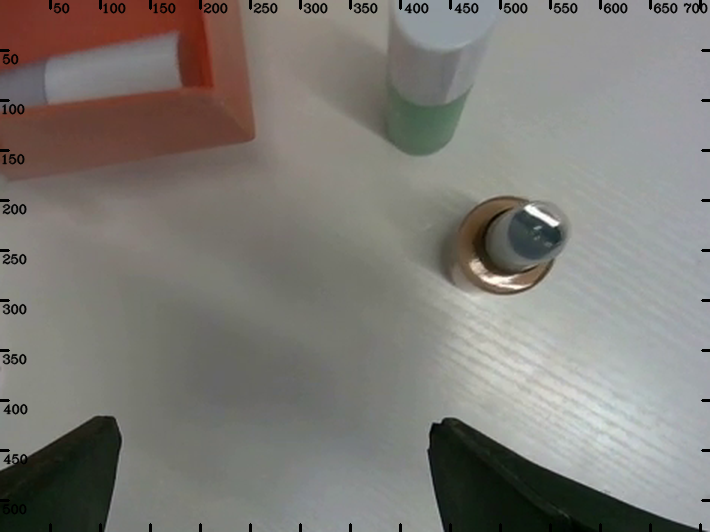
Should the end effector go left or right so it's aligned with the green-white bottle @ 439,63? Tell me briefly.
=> The green-white bottle @ 439,63? right.
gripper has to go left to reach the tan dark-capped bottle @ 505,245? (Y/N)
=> N.
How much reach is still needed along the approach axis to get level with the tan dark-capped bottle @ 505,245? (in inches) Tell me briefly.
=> Looks like 2.2 in.
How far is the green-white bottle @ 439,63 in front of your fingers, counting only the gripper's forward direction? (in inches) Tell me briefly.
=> 3.3 in forward.
